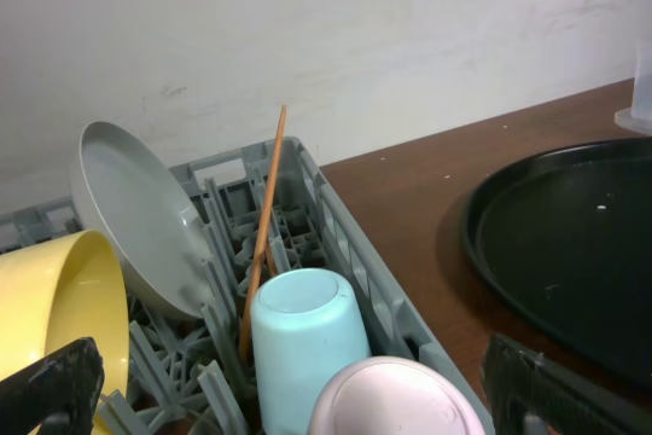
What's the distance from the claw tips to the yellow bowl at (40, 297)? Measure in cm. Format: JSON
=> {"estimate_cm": 12.9}
